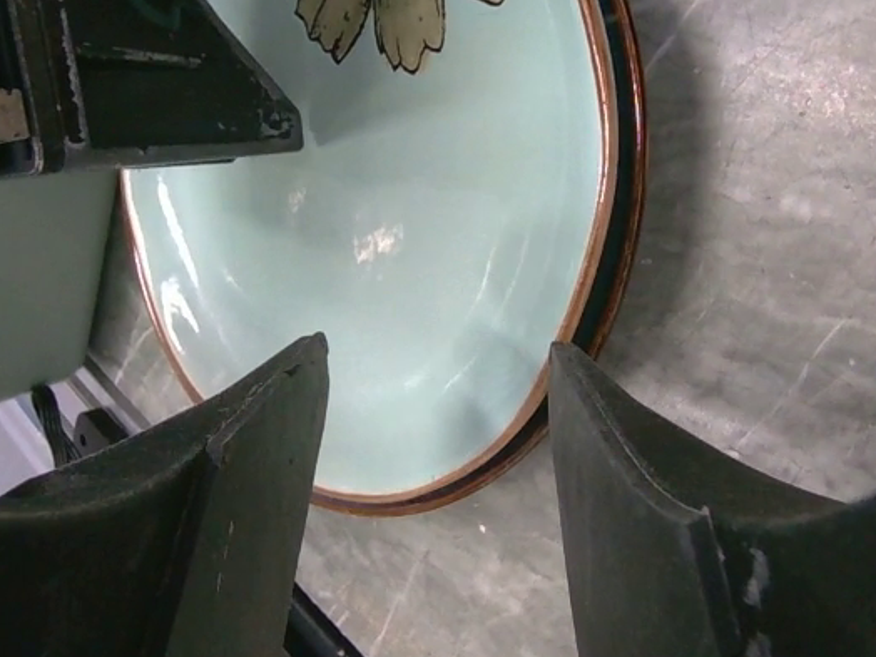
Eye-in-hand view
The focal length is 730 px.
> Measure the gap from the fingertips to the teal plate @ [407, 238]. Roughly is fine.
6 centimeters from the fingertips.
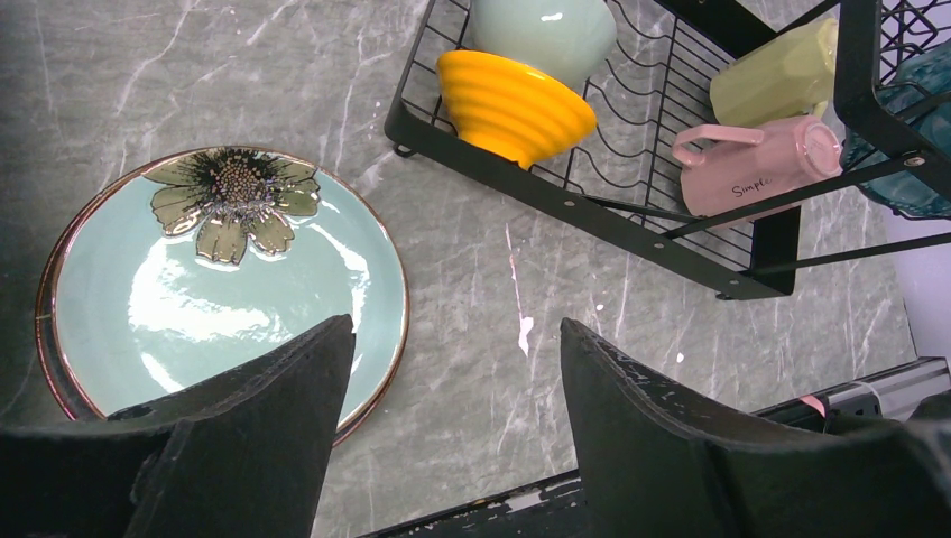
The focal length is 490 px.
> Measure the gap from the fingertips to the teal plate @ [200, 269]. Roughly is fine.
23 centimeters from the fingertips.
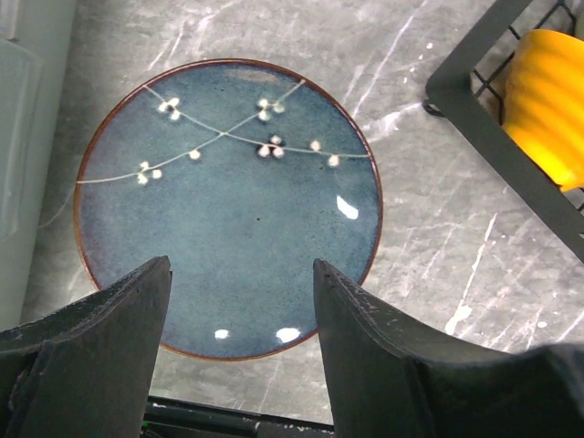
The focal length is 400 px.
> Measure the gap from the fingertips to the dark blue plate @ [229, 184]. Roughly is fine.
14 centimeters from the fingertips.
